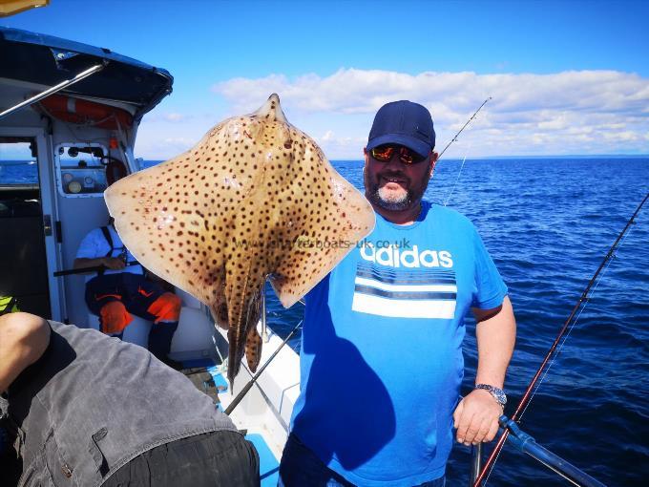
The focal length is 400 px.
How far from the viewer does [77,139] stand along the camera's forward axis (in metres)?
6.70

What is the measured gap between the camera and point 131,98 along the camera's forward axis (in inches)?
231

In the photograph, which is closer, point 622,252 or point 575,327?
point 575,327

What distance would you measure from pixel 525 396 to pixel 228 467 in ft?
9.18

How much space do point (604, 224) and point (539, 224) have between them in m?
3.69

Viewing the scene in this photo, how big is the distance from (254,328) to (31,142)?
6.84 metres

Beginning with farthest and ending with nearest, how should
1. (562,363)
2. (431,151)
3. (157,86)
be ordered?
(562,363) > (157,86) > (431,151)

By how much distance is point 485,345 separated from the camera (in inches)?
111

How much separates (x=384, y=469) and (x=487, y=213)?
28.2m

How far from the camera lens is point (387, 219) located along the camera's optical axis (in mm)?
2701

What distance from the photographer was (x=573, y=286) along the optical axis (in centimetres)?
1311

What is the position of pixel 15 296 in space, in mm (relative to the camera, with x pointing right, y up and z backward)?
(-5024, -862, -6465)

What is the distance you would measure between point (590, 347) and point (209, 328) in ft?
29.5

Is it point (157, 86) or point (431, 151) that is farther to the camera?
point (157, 86)

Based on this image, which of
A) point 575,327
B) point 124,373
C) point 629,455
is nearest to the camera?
point 124,373

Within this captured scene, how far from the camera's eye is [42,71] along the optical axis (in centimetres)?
462

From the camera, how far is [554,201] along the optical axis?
3369cm

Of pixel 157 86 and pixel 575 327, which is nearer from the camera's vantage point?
pixel 157 86

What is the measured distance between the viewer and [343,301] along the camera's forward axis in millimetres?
2434

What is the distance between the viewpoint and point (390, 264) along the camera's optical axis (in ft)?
8.25

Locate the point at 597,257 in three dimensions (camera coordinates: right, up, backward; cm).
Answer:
(1130, -57, -1642)

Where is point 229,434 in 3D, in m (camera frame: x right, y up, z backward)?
(-0.50, -1.00, -2.08)

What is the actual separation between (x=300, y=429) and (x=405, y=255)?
1.27 metres
